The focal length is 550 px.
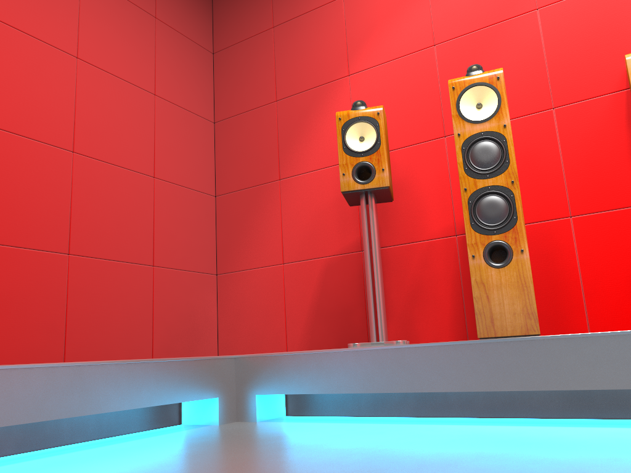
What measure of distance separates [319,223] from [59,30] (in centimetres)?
161

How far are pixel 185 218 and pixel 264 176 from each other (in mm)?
529

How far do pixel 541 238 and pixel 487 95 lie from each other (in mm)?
714

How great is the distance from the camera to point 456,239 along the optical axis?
2580mm

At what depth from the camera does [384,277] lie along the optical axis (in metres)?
2.74

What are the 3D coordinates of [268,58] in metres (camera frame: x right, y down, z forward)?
(-0.29, -1.10, 3.39)

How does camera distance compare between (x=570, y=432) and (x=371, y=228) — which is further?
(x=371, y=228)

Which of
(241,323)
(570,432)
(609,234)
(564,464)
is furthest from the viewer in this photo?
(241,323)

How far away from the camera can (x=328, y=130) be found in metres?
3.07

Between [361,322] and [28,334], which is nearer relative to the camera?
[28,334]

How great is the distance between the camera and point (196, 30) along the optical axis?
3.55m

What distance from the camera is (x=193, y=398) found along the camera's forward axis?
1.95 meters

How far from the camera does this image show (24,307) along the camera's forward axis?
2298 millimetres

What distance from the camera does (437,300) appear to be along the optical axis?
2.58 meters

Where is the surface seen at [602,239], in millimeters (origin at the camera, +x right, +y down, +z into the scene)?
(1180, 11, 2248)

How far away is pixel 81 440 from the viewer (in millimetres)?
1774

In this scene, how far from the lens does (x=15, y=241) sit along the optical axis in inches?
91.0

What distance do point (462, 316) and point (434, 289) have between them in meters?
0.18

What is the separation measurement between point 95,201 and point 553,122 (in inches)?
85.7

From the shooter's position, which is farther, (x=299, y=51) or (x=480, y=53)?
(x=299, y=51)

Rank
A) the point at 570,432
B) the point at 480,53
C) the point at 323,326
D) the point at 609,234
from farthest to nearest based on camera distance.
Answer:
the point at 323,326 > the point at 480,53 > the point at 609,234 > the point at 570,432

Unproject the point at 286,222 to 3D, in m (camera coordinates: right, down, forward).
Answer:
(-0.16, -0.08, 3.12)

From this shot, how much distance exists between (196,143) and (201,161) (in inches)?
4.6
